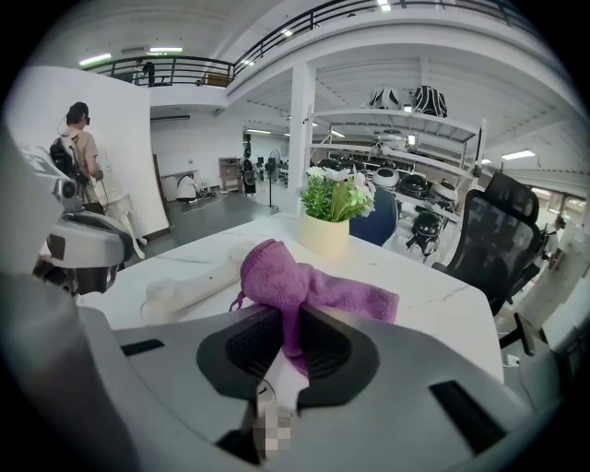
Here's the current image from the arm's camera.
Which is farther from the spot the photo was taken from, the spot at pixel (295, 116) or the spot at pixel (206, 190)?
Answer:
the spot at pixel (206, 190)
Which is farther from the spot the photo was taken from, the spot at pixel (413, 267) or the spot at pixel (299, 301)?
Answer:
the spot at pixel (413, 267)
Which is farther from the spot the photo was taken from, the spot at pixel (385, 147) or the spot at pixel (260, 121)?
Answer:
the spot at pixel (260, 121)
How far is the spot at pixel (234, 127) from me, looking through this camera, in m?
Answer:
3.89m
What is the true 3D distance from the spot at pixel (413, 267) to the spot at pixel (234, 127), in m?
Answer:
5.69m
